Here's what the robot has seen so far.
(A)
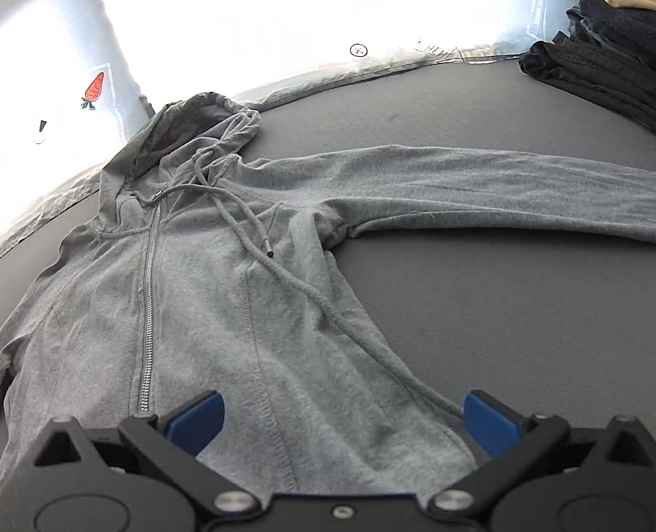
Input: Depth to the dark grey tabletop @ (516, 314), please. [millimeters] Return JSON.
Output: {"answer_mm": 200}
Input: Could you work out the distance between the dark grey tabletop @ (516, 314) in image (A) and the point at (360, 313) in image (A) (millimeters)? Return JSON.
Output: {"answer_mm": 94}
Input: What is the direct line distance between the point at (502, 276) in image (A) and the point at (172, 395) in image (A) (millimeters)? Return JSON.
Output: {"answer_mm": 217}
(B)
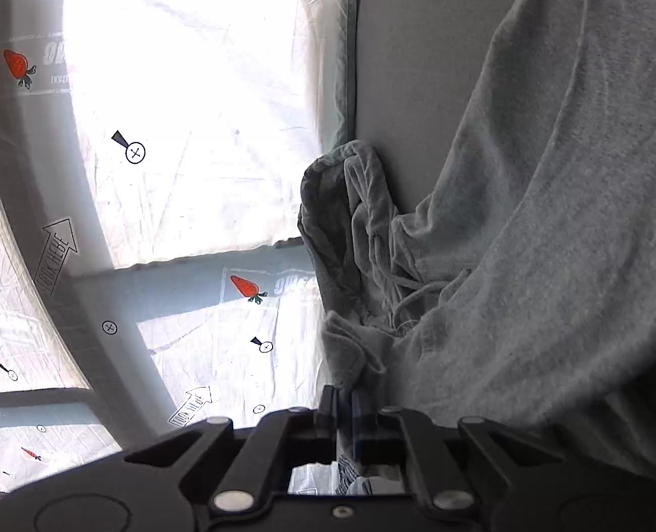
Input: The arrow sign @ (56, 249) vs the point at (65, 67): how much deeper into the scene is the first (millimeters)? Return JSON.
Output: {"answer_mm": 120}
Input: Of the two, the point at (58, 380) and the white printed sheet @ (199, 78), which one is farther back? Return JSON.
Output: {"answer": "point at (58, 380)"}
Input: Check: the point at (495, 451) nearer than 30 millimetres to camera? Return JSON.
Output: {"answer": false}
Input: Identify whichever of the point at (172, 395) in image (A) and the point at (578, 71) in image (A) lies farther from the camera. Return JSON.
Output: {"answer": "point at (578, 71) in image (A)"}
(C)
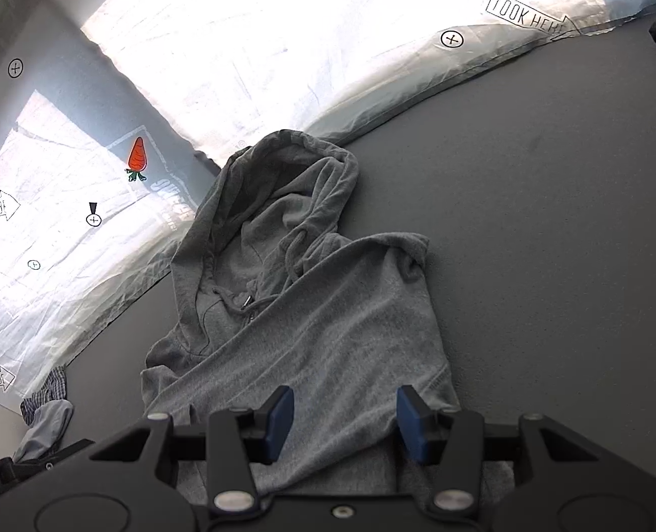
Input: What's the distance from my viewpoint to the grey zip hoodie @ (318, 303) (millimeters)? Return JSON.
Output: {"answer_mm": 278}
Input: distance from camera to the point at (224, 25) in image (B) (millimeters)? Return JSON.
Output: {"answer_mm": 369}
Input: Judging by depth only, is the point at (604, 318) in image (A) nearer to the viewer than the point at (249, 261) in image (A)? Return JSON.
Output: {"answer": true}
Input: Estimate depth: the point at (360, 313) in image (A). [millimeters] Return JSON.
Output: {"answer_mm": 221}
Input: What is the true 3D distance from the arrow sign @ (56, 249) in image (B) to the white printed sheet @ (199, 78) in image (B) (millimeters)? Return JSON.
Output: {"answer_mm": 312}
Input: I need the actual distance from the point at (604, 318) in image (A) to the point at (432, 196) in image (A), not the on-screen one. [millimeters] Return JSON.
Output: {"answer_mm": 163}
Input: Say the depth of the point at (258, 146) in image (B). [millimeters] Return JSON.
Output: {"answer_mm": 457}
